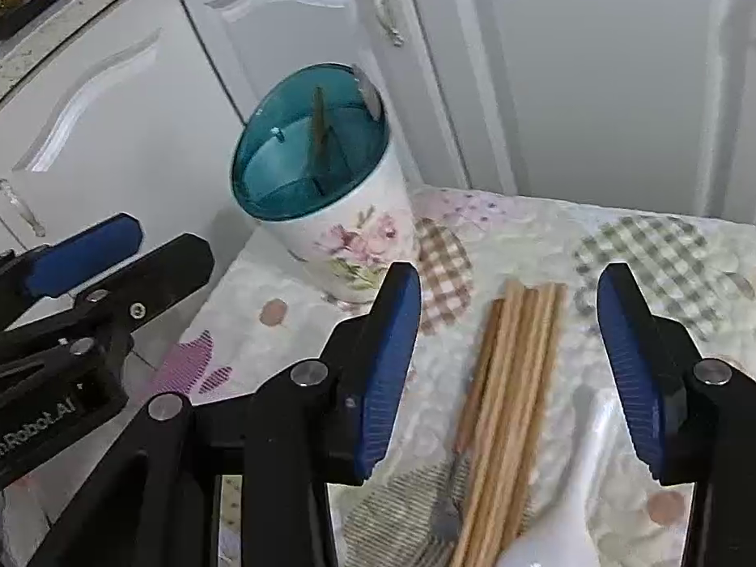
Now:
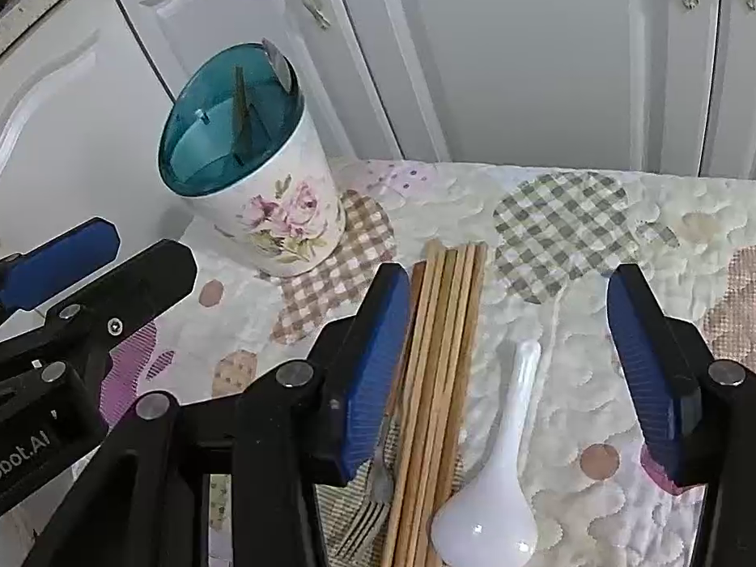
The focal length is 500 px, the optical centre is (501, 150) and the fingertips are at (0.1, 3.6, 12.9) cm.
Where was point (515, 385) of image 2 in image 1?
[590, 430]
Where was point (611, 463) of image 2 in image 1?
[677, 510]
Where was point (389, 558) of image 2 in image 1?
out of view
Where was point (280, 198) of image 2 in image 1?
[361, 227]
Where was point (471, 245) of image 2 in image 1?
[551, 286]
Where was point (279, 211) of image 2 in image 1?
[358, 240]
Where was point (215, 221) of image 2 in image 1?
[289, 245]
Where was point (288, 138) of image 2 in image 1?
[373, 168]
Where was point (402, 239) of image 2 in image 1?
[480, 274]
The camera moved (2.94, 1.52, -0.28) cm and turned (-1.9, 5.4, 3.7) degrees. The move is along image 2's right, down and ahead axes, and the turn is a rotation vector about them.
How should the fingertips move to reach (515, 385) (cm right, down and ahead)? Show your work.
In image 1: (590, 430)
Lens distortion: too large to triangulate
Depth ≈ 27.0 cm
Right of the camera ≈ 0.8 cm
Down from the camera ≈ 13.8 cm
From the fingertips = (right, down, depth) - fingertips = (0.8, 13.8, 27.0) - (0.1, 3.6, 12.9) = (0.7, 10.2, 14.1) cm
Between the fingers? no
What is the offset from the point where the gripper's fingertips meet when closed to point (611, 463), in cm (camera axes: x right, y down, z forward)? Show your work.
In image 1: (677, 510)
Lens distortion: too large to triangulate
Depth ≈ 22.6 cm
Right of the camera ≈ 5.9 cm
Down from the camera ≈ 16.8 cm
From the fingertips = (right, down, depth) - fingertips = (5.9, 16.8, 22.6) - (0.1, 3.6, 12.9) = (5.8, 13.2, 9.7) cm
Between the fingers? no
